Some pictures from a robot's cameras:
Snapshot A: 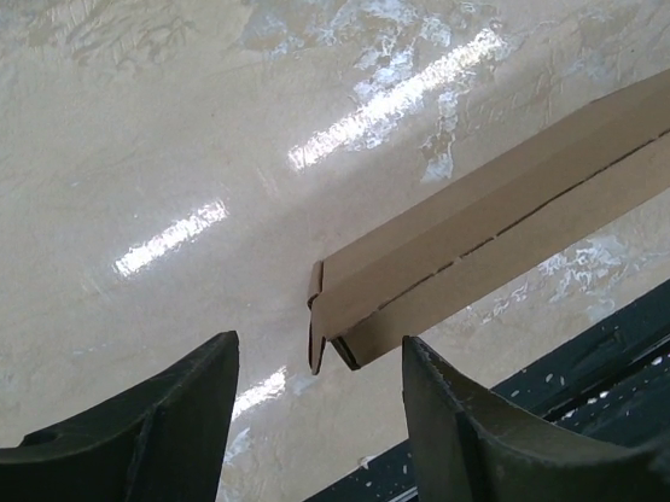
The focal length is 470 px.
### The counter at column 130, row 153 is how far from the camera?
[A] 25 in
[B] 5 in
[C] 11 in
[C]

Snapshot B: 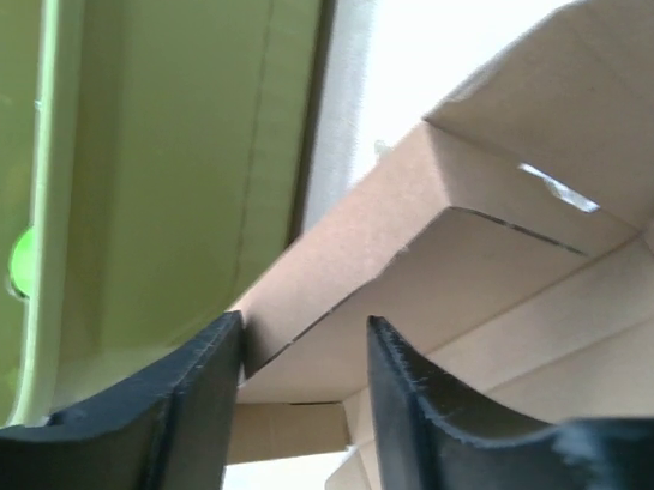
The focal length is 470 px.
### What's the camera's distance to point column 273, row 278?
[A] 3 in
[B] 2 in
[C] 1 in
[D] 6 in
[D]

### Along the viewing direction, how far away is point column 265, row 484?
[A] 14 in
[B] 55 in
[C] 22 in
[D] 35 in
[A]

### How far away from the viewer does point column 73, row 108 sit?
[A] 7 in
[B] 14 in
[A]

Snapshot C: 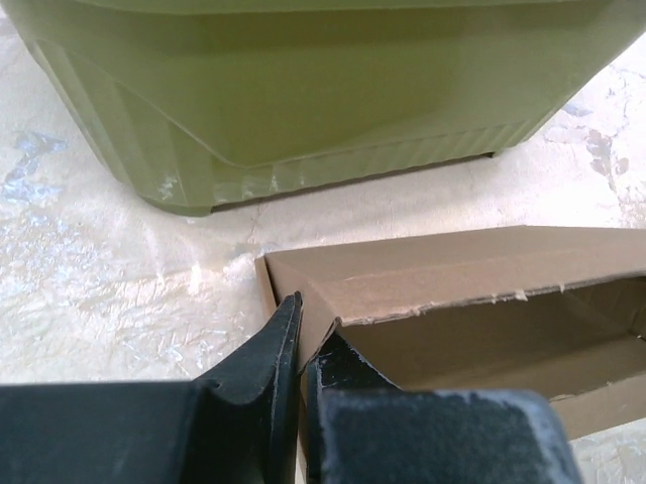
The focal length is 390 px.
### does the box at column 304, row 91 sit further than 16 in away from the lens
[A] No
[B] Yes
[A]

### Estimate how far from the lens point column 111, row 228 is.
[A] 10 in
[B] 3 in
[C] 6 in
[A]

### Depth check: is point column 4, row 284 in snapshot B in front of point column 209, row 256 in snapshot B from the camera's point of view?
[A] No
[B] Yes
[A]

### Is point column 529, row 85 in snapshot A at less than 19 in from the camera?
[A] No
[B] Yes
[B]

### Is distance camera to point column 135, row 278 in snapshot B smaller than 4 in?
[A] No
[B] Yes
[A]

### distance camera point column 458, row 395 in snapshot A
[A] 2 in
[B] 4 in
[B]

